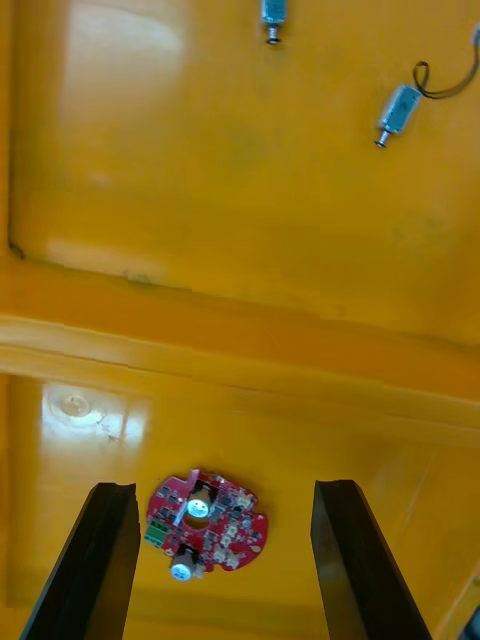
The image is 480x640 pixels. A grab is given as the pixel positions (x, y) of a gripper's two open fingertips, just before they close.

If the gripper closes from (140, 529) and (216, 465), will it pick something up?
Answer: Yes

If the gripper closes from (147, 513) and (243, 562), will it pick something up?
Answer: Yes

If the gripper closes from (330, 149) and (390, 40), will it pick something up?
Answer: No

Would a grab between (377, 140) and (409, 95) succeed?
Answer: No

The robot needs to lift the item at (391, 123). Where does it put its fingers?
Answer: [[363, 103], [418, 132]]

